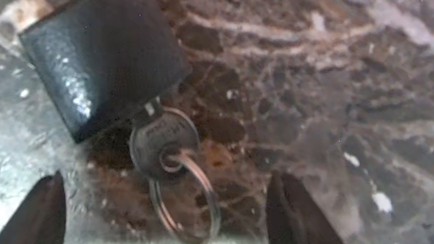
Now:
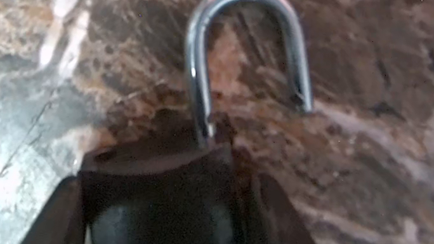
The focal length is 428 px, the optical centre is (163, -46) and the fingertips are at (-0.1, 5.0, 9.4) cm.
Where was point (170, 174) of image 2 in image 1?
[89, 0]
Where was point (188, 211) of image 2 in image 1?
[117, 27]
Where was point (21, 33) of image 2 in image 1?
out of view
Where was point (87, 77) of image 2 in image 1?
out of view
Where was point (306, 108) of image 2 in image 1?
out of view
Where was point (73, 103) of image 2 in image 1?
out of view
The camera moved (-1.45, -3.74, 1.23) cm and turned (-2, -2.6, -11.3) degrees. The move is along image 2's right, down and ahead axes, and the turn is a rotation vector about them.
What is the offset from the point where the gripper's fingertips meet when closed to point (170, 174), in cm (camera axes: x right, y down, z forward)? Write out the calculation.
Same point in image 1: (89, 0)
Lens distortion: small
Corrected for the turn = (89, 0) rotated by (2, 2.6, 11.3) degrees = (103, -29)
Parallax in y = -29 - 174 = -203 px
Pixels from centre = -29 - (-46) = 17 px
Depth = (focal length * move down - pixels from centre * move ahead) / parallax = (428 * (-3.74) - 17 * 1.23) / (-203) = (-1600.72 - 20.91) / (-203) = -1621.63 / (-203) = 8.0 cm
Right of the camera: about 0.1 cm
Down from the camera: about 3.8 cm
From the fingertips = (right, down, depth) - fingertips = (0.1, 3.8, 8.0) - (-0.1, 5.0, 9.4) = (0.2, -1.2, -1.4) cm
Is that point where the fingertips would close? maybe
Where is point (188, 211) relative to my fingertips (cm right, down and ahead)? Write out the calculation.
Same point in image 1: (117, 27)
Lens distortion: small
Corrected for the turn = (117, 27) rotated by (2, 2.6, 11.3) degrees = (125, 3)
Parallax in y = 3 - 211 = -208 px
Pixels from centre = 3 - (-46) = 49 px
Depth = (focal length * move down - pixels from centre * move ahead) / parallax = (428 * (-3.74) - 49 * 1.23) / (-208) = (-1600.72 - 60.27) / (-208) = -1660.99 / (-208) = 8.0 cm
Right of the camera: about 0.5 cm
Down from the camera: about 4.5 cm
From the fingertips = (right, down, depth) - fingertips = (0.5, 4.5, 8.0) - (-0.1, 5.0, 9.4) = (0.6, -0.5, -1.4) cm
Is that point where the fingertips would close? maybe
